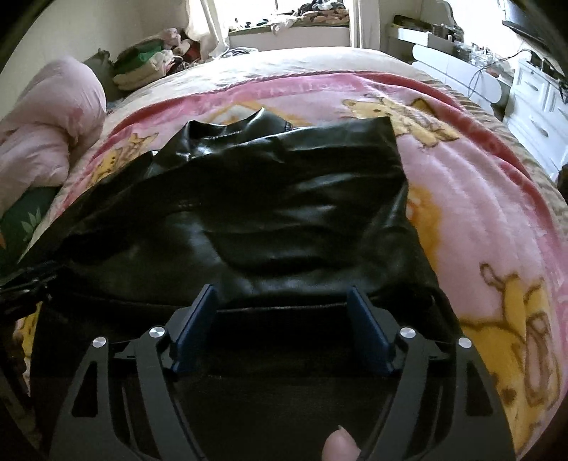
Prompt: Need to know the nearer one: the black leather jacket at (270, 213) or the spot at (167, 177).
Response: black leather jacket at (270, 213)

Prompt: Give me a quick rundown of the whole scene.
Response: A shiny black leather-look item is spread over a pink blanket with yellow flowers on a bed. Pillows are at the left, white drawers at the right, and a pile of folded fabric sits in the background. Black gripper jaws reach in from the bottom, with a fingertip showing between them.

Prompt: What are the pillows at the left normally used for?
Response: resting your head on

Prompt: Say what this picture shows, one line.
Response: A gripper's view of a shiny black leather-look item laid out on a bed with a pink floral blanket.

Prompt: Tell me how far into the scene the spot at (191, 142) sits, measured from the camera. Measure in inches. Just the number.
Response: 10.6

